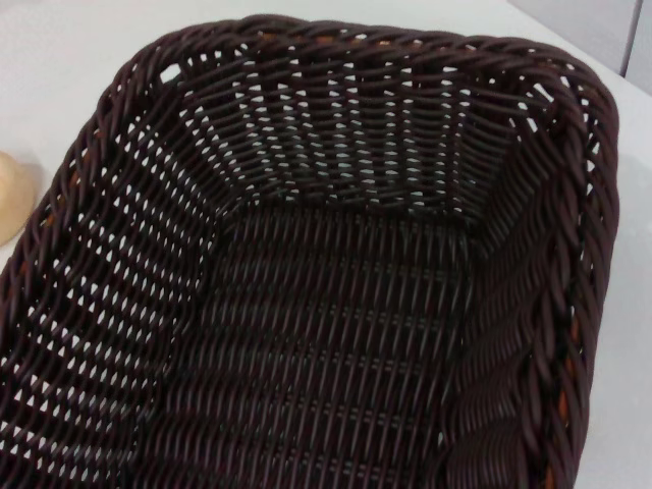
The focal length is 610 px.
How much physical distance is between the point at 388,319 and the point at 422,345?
22mm

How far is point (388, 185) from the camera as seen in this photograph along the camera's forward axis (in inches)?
12.84

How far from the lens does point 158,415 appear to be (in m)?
0.32

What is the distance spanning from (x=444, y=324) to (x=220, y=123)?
0.15 meters

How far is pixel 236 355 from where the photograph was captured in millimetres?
322

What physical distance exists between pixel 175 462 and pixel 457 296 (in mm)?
161

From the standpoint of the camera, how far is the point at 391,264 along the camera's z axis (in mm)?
327

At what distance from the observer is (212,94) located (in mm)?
296

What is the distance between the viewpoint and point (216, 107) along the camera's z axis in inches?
11.87

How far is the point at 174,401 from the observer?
319mm

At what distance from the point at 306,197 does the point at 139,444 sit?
15.6 centimetres

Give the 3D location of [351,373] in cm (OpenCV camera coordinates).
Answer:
(0.9, 6.3, 30.4)

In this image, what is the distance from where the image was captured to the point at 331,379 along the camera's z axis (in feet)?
1.00

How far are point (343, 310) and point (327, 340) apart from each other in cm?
1.8

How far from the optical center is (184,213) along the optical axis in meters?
0.33

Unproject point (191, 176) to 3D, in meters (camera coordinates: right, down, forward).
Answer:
(-0.074, -0.036, 0.323)

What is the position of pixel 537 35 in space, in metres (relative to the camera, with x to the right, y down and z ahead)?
(0.122, -0.126, 0.371)
